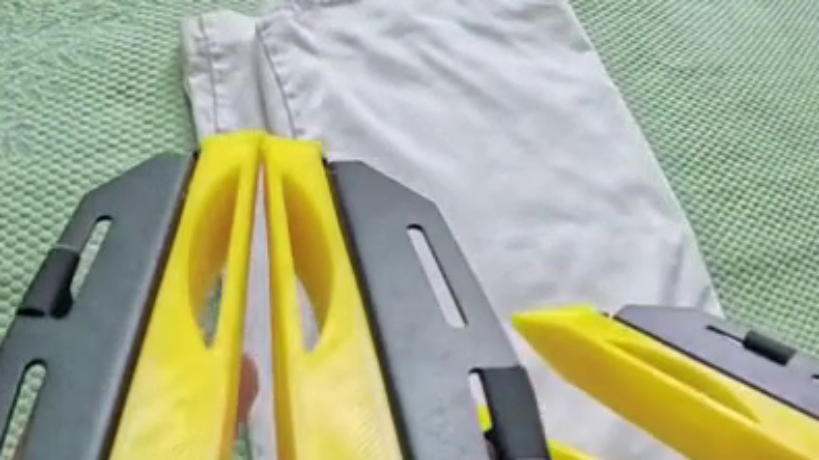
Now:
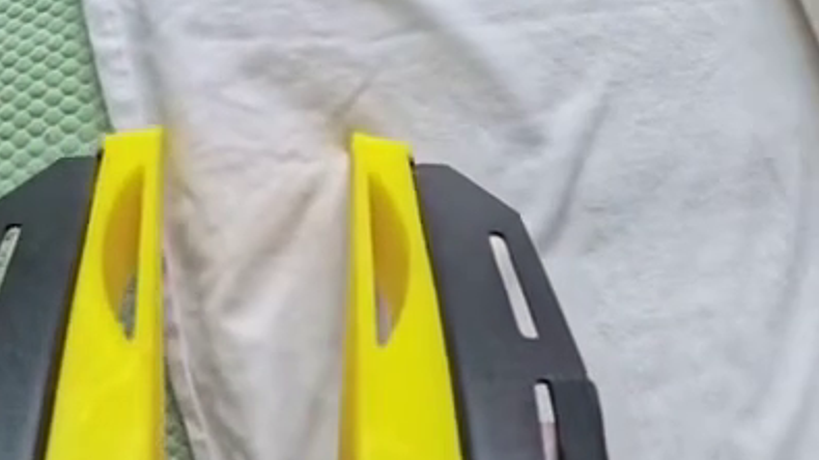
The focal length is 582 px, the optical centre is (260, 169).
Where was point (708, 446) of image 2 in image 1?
[601, 427]
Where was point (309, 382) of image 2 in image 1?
hidden
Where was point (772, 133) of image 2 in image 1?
[618, 252]
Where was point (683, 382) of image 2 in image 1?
[578, 388]
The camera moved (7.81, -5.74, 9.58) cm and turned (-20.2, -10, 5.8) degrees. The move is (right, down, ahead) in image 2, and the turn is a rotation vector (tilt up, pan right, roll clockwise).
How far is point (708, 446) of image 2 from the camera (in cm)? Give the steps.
Match in image 1: (601, 427)
Lens distortion: too large to triangulate
Depth by eye: about 12.5 cm
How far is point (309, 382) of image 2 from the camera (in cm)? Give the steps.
Match in image 1: hidden, so can't triangulate
Depth by eye: about 15.6 cm
